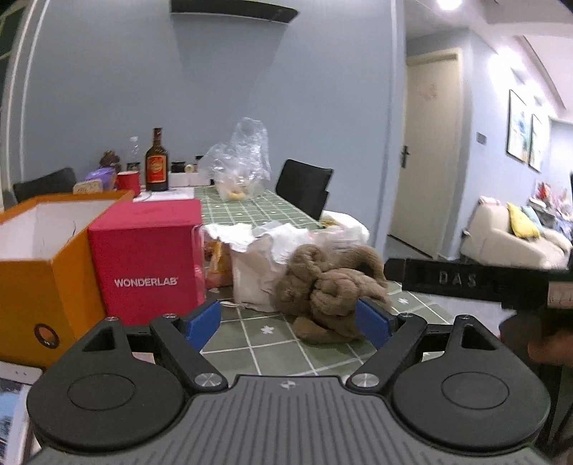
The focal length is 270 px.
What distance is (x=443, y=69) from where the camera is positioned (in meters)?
1.946

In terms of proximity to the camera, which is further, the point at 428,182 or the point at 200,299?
the point at 428,182

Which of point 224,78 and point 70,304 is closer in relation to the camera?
point 70,304

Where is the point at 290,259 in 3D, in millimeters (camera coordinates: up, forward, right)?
(-24, 302, 4)

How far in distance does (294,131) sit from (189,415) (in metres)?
1.331

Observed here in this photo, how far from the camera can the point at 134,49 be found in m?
0.817

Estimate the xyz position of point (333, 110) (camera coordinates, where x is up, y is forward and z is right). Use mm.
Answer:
(676, 1278, 245)

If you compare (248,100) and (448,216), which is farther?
(448,216)

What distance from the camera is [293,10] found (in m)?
0.863

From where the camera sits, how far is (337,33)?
110.6cm

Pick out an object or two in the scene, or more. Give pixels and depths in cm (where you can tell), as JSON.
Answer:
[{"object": "black bar marked DAS", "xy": [465, 279], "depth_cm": 10.9}, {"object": "knotted brown scarf", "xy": [330, 290], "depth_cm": 26.2}, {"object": "blown-out ceiling lamp", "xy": [449, 3]}, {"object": "white bag", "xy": [254, 271], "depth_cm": 31.4}]

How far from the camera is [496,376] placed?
0.157 ft

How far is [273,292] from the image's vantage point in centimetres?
31.1

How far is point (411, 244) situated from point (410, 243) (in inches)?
0.83

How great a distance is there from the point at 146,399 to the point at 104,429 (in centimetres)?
1.4

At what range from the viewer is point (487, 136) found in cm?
191.8

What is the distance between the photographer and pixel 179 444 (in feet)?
0.122

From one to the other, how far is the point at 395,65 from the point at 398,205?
71.26 inches
